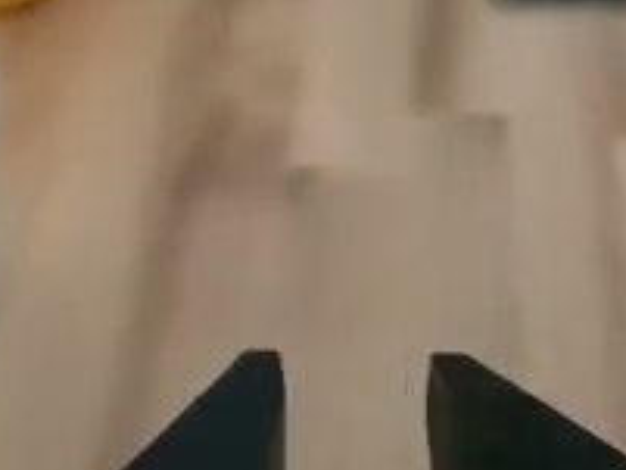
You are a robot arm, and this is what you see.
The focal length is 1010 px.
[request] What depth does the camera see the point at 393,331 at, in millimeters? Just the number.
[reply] 353
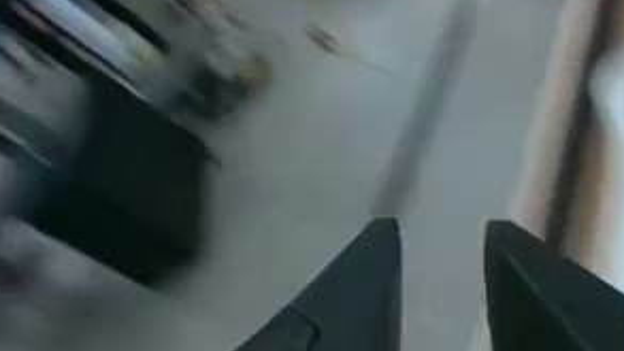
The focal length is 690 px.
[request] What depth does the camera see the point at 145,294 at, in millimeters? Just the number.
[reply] 2552
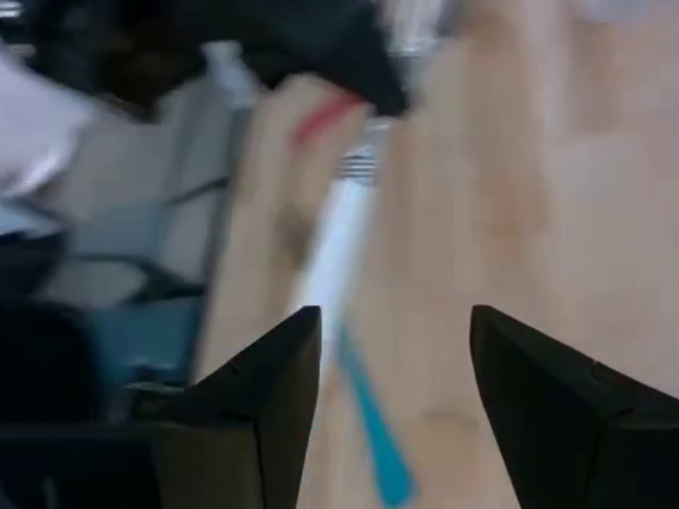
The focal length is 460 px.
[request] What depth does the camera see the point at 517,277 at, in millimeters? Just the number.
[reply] 234
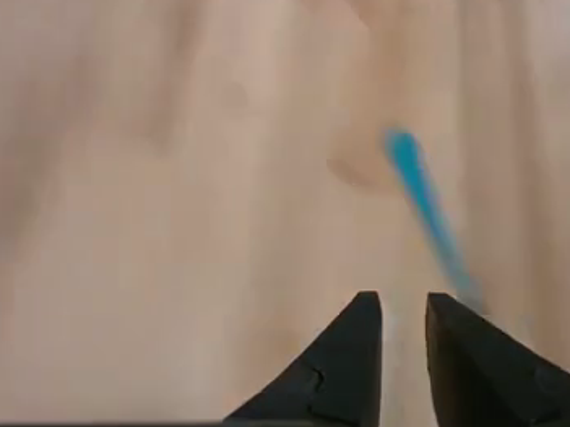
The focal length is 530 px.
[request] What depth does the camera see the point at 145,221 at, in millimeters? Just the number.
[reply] 263
